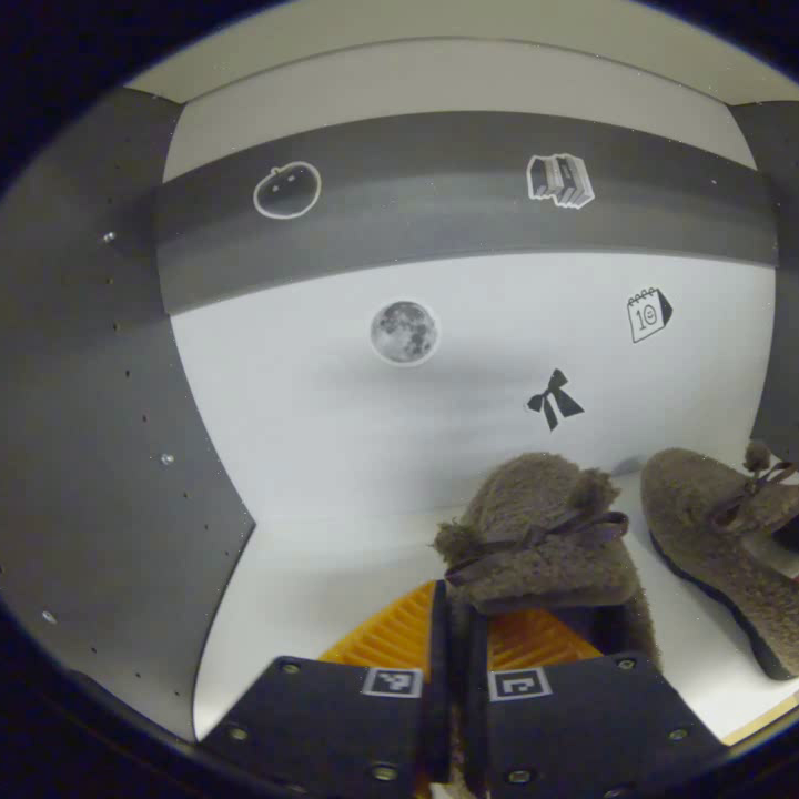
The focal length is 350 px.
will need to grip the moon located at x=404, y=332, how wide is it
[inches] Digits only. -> 1.7
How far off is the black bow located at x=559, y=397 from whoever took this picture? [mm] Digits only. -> 249
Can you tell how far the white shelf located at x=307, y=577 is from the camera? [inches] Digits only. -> 8.4
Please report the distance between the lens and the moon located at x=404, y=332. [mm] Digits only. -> 219
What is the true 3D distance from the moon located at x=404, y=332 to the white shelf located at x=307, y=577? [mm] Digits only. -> 207
